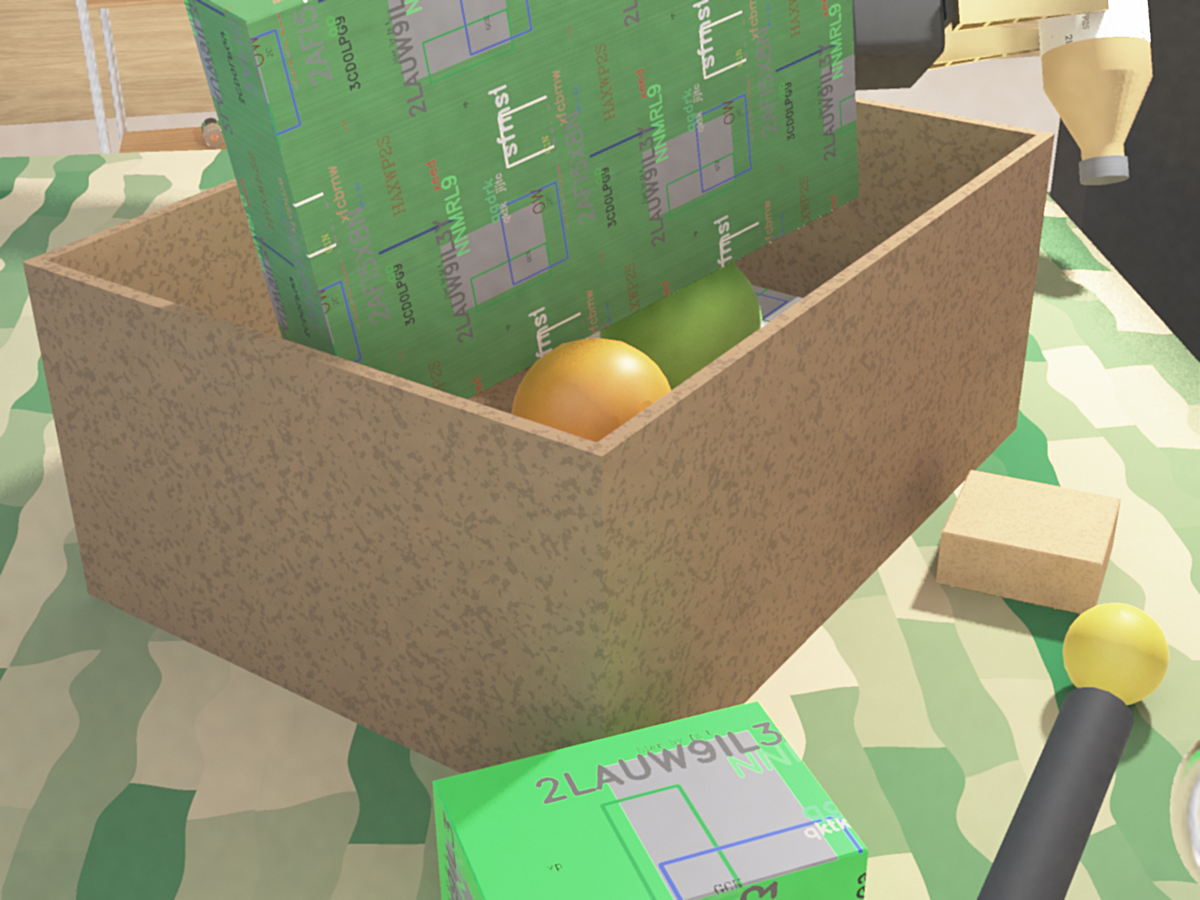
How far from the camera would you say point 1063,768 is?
0.480 m

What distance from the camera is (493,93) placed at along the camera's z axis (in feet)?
2.090

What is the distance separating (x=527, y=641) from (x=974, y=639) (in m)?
0.238

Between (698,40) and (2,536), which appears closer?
(698,40)

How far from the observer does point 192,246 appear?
761mm

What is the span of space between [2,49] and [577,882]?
359.7cm

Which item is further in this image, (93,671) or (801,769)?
(93,671)

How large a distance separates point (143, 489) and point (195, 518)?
3.2cm

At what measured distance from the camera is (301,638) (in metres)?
0.688

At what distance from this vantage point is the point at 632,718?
2.014 ft

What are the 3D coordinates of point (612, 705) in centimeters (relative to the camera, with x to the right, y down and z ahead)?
(0.5, 9.3, 59.8)

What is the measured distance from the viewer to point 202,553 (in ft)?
2.313

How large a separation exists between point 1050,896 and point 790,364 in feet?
0.830

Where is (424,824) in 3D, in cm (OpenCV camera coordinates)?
(-6.8, 14.6, 63.5)

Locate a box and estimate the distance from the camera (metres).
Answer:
(1028,542), 0.753 metres

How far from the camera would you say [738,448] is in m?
0.625

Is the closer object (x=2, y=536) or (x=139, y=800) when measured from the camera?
(x=139, y=800)

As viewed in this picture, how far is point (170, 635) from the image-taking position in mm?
746
